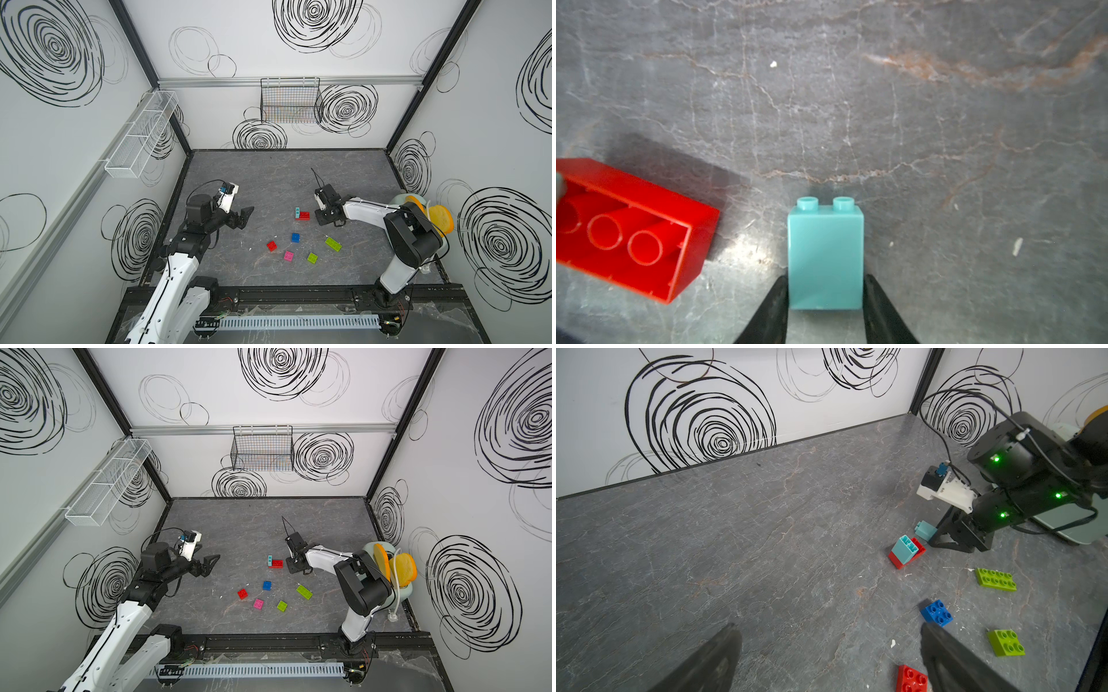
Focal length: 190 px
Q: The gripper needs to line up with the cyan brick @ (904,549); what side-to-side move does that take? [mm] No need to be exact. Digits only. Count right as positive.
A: 125
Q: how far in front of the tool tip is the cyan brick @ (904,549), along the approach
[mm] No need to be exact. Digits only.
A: 208
